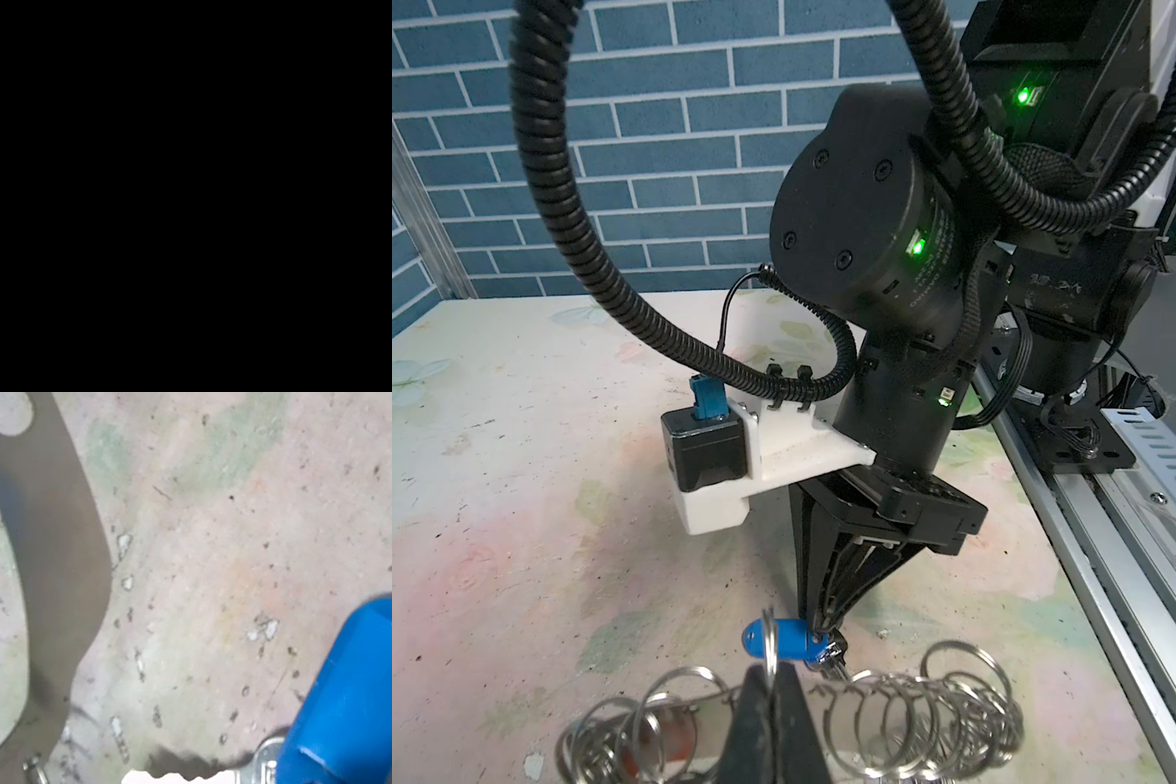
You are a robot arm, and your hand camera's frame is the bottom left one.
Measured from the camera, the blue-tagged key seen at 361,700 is 9 cm away.
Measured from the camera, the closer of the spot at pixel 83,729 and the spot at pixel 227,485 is the spot at pixel 227,485.
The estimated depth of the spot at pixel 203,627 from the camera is 12 cm.
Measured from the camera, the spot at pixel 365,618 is 9 cm away.
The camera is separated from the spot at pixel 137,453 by 13 cm.
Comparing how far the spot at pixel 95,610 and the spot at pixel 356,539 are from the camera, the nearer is the spot at pixel 356,539.
